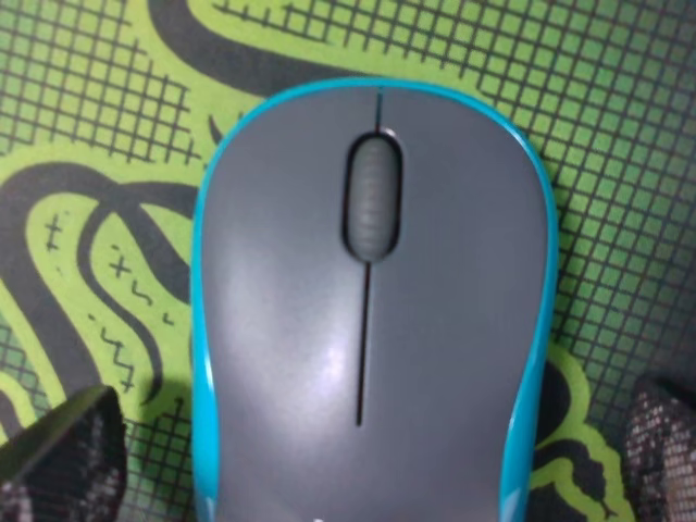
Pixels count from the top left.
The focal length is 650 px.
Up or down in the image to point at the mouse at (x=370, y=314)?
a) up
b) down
a)
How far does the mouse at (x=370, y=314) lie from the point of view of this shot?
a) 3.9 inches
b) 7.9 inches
a)
